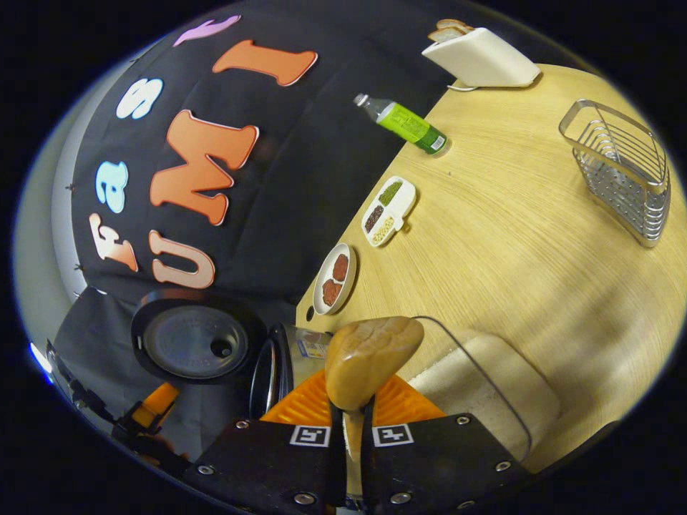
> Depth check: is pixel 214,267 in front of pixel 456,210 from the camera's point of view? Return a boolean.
False
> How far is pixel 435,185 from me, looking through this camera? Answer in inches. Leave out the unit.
15.2
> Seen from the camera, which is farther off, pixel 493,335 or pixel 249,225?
pixel 249,225
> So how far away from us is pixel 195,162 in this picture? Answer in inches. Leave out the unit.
19.9
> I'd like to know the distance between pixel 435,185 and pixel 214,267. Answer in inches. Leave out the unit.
30.5
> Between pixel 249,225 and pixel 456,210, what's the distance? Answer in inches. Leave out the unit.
23.5
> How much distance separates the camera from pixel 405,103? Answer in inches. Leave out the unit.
18.9
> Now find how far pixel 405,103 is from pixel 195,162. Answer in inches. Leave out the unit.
24.4
